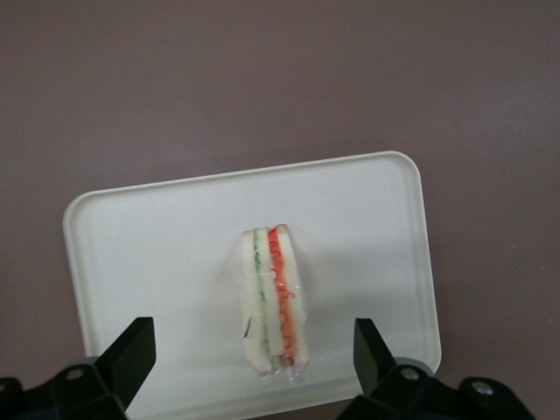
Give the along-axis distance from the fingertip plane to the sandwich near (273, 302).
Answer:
Approximately 13.8 centimetres
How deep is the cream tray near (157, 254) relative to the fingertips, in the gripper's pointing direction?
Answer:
Approximately 19.3 centimetres
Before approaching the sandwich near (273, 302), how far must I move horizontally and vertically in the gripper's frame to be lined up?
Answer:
Right: 0.5 centimetres and down: 5.1 centimetres
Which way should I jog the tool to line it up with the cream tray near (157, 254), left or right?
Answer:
Left
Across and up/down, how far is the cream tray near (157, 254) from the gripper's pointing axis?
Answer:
Left: 11.8 centimetres and down: 2.1 centimetres
